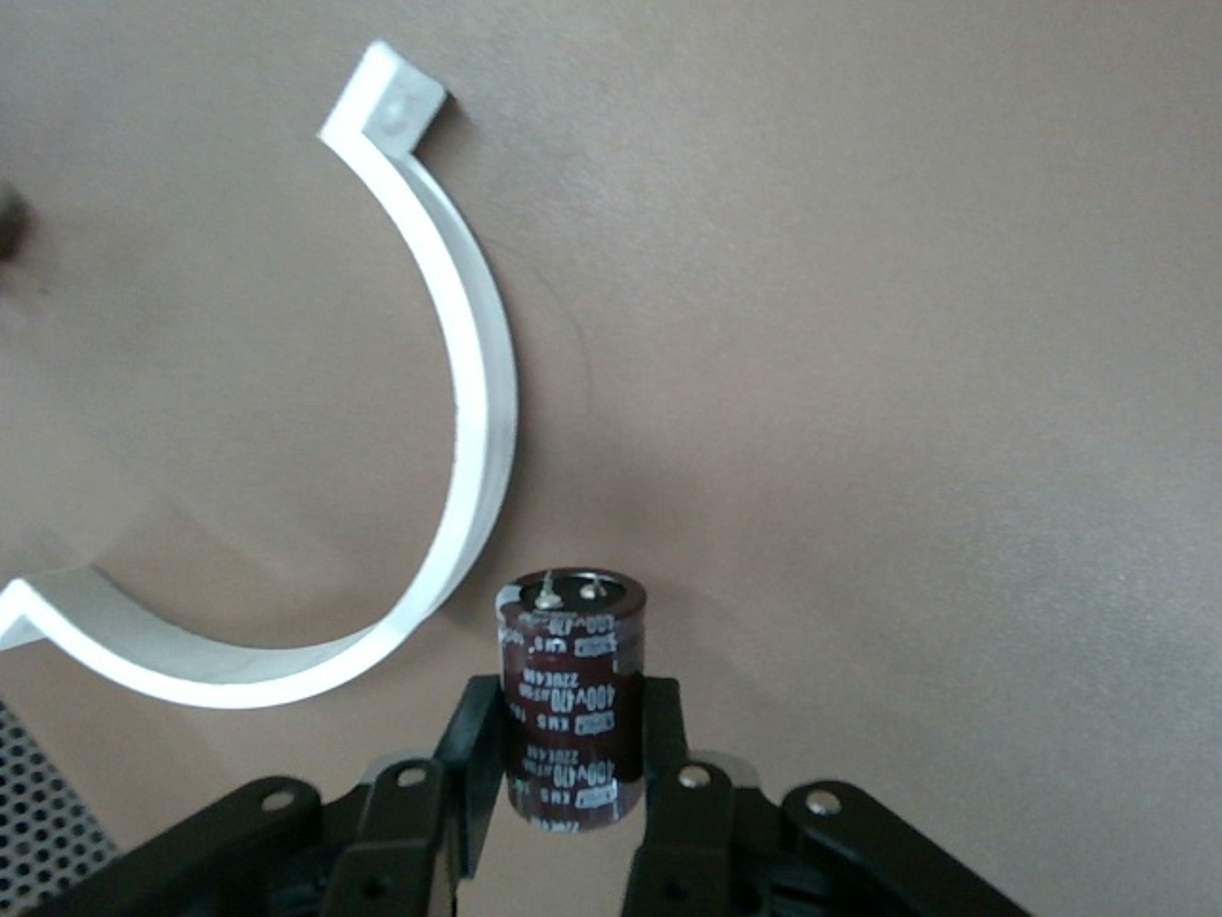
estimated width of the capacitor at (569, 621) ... 2.7 cm
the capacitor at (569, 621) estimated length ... 5.2 cm
